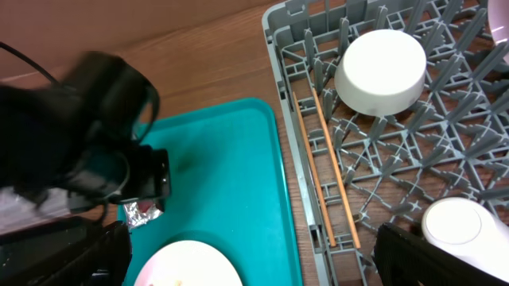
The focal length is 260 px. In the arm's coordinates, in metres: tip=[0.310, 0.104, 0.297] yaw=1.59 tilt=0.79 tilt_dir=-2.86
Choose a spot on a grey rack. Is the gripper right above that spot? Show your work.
Grey rack: pixel (423, 155)
Where the gripper would land: (306, 231)
Offset right in the image ≈ 0.167 m
Offset up in the image ≈ 0.101 m
Image right, in the arm's axes = (cos(yaw), sin(yaw)) = (cos(1.59), sin(1.59)) = (-0.019, 1.000)
Image up, in the arm's axes = (-sin(yaw), cos(yaw)) = (-1.000, -0.019)
Move = offset right × image right + offset up × image up = 0.167 × (-0.019, 1.000) + 0.101 × (-1.000, -0.019) = (-0.104, 0.165) m
New position = tip + move = (0.310, 0.104) + (-0.104, 0.165) = (0.206, 0.269) m
Distance to move = √((-0.104)² + 0.165²) = 0.195 m
Lined up (within 0.02 m)? 0.195 ≥ 0.02, so no
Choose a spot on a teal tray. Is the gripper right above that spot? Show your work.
Teal tray: pixel (228, 211)
Where the gripper would land: (306, 231)
Offset right in the image ≈ -0.121 m
Offset up in the image ≈ 0.028 m
Image right, in the arm's axes = (cos(yaw), sin(yaw)) = (cos(1.59), sin(1.59)) = (-0.019, 1.000)
Image up, in the arm's axes = (-sin(yaw), cos(yaw)) = (-1.000, -0.019)
Move = offset right × image right + offset up × image up = -0.121 × (-0.019, 1.000) + 0.028 × (-1.000, -0.019) = (-0.026, -0.122) m
New position = tip + move = (0.310, 0.104) + (-0.026, -0.122) = (0.284, -0.018) m
Distance to move = √((-0.026)² + (-0.122)²) = 0.125 m
Lined up (within 0.02 m)? 0.125 ≥ 0.02, so no
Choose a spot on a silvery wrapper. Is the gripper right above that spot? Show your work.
Silvery wrapper: pixel (138, 218)
Where the gripper would land: (306, 231)
Offset right in the image ≈ -0.279 m
Offset up in the image ≈ 0.018 m
Image right, in the arm's axes = (cos(yaw), sin(yaw)) = (cos(1.59), sin(1.59)) = (-0.019, 1.000)
Image up, in the arm's axes = (-sin(yaw), cos(yaw)) = (-1.000, -0.019)
Move = offset right × image right + offset up × image up = -0.279 × (-0.019, 1.000) + 0.018 × (-1.000, -0.019) = (-0.013, -0.279) m
New position = tip + move = (0.310, 0.104) + (-0.013, -0.279) = (0.297, -0.175) m
Distance to move = √((-0.013)² + (-0.279)²) = 0.279 m
Lined up (within 0.02 m)? 0.279 ≥ 0.02, so no
